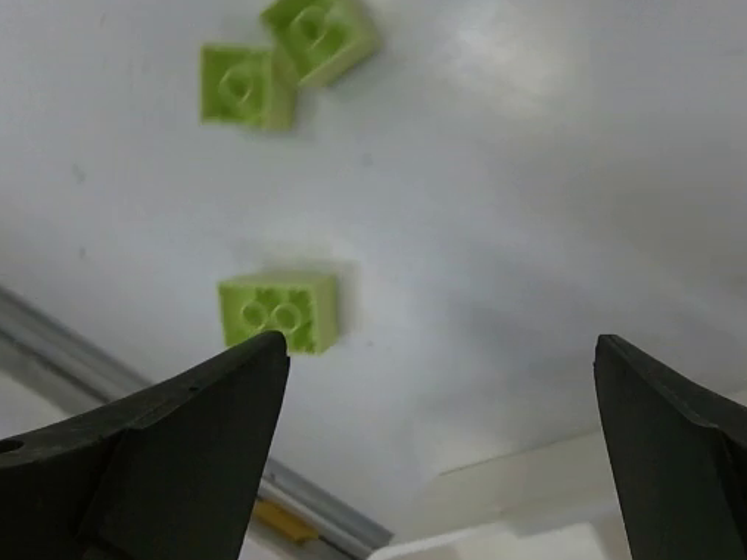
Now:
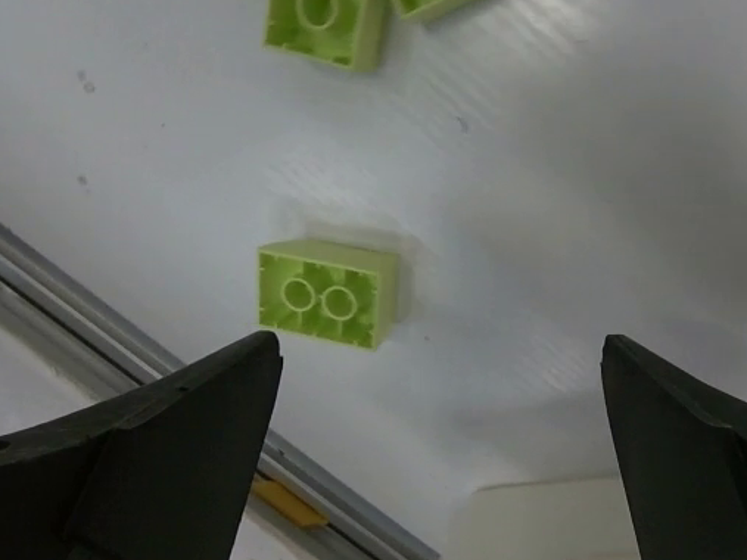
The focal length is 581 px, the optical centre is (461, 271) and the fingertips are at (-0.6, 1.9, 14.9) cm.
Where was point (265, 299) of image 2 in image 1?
[228, 324]
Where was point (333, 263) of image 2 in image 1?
[278, 285]
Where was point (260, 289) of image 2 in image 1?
[222, 316]
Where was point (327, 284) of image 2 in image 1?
[275, 303]
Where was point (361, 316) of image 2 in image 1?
[306, 326]
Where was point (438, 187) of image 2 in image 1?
[359, 214]
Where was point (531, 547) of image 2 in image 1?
[475, 505]
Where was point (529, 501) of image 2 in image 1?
[483, 475]
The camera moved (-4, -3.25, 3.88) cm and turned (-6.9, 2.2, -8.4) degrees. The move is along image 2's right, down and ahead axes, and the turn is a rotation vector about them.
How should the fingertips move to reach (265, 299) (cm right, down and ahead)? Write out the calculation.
Match in image 1: (228, 324)
Lens distortion: small
With the camera's turn undone = (228, 324) rotated by (6.9, -2.2, 8.4) degrees = (202, 218)
Disparity in y = 218 − 299 = -81 px
Pixels from centre = 218 − 271 = -53 px
Depth = (focal length × move down − pixels from centre × move ahead) / disparity = (581 × (-3.25) − (-53) × 3.88) / (-81) = (-1888.25 − (-205.64)) / (-81) = -1682.61 / (-81) = 20.8 cm
Right of the camera = (x − centre x) × depth / focal length = (265 − 461) × 20.8 / 581 = -7.0 cm
Down from the camera = (y − centre y) × depth / focal length = (299 − 271) × 20.8 / 581 = 1.0 cm
Offset = (right, down, depth) − fingertips = (-7.0, 1.0, 20.8) − (-0.6, 1.9, 14.9) = (-6.4, -0.9, 5.9) cm
Between the fingers? no
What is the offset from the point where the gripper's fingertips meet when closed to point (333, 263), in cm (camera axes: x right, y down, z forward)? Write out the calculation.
Match in image 1: (278, 285)
Lens distortion: small
With the camera's turn undone = (278, 285) rotated by (6.9, -2.2, 8.4) degrees = (257, 186)
Disparity in y = 186 − 263 = -77 px
Pixels from centre = 186 − 271 = -85 px
Depth = (focal length × move down − pixels from centre × move ahead) / disparity = (581 × (-3.25) − (-85) × 3.88) / (-77) = (-1888.25 − (-329.8)) / (-77) = -1558.45 / (-77) = 20.2 cm
Right of the camera = (x − centre x) × depth / focal length = (333 − 461) × 20.2 / 581 = -4.5 cm
Down from the camera = (y − centre y) × depth / focal length = (263 − 271) × 20.2 / 581 = -0.3 cm
Offset = (right, down, depth) − fingertips = (-4.5, -0.3, 20.2) − (-0.6, 1.9, 14.9) = (-3.9, -2.2, 5.3) cm
Between the fingers? no
